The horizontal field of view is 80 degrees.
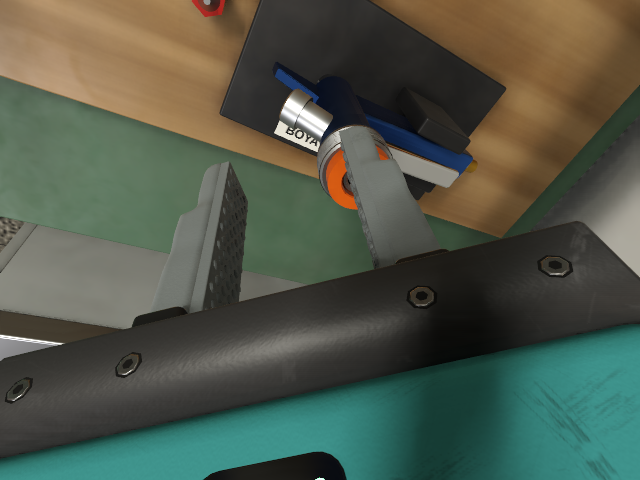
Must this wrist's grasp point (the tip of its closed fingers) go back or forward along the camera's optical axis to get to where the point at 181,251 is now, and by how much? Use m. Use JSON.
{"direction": "back", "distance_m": 0.042}

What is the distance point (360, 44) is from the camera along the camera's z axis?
27.6 centimetres

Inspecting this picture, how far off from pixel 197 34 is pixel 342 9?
0.10m

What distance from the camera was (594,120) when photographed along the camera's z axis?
0.35 meters

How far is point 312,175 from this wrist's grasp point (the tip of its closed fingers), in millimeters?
208

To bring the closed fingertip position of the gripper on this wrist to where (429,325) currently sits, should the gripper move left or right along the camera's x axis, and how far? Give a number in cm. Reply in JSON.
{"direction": "right", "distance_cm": 2.8}

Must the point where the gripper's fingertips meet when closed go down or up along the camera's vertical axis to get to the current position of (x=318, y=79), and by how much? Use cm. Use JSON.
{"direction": "up", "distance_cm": 9.3}

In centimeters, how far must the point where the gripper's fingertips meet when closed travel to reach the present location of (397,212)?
6.5

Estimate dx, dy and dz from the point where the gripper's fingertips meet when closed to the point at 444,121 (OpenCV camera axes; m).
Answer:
(0.099, -0.055, 0.118)

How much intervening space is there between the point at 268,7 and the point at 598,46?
26.2cm

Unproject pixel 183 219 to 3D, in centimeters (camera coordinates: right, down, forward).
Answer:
(-4.3, -0.6, 12.0)

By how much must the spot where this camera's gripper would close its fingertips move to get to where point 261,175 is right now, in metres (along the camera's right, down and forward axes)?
(-0.045, -0.033, 0.214)

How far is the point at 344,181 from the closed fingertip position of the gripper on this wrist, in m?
0.04

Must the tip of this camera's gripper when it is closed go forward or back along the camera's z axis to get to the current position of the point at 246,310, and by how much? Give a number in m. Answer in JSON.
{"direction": "back", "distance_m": 0.082}

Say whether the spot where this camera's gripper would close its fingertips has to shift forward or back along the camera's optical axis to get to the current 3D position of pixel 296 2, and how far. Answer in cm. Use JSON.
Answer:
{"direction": "forward", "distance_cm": 10.6}

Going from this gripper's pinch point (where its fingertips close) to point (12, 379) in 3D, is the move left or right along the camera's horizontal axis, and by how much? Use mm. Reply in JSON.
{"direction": "left", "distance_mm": 44}

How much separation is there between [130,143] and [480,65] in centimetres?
30.0

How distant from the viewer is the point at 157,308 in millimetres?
92

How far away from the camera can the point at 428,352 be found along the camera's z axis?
5.3cm

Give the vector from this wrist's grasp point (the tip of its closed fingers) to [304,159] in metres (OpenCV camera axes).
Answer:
(-0.003, -0.044, 0.194)
